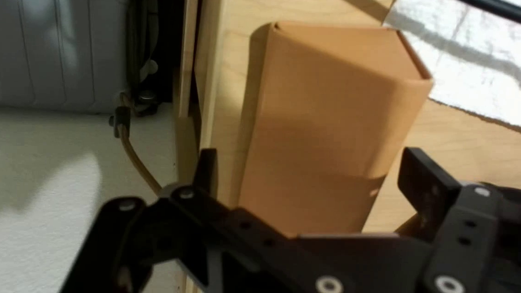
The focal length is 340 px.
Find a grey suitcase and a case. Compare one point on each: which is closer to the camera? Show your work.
Grey suitcase: pixel (43, 35), depth ≈ 66.3 cm
Case: pixel (326, 104), depth ≈ 14.7 cm
Compare the depths: 14.7 < 66.3
Closer: case
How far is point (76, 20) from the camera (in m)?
0.66
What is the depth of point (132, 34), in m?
0.72
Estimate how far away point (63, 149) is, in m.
0.72
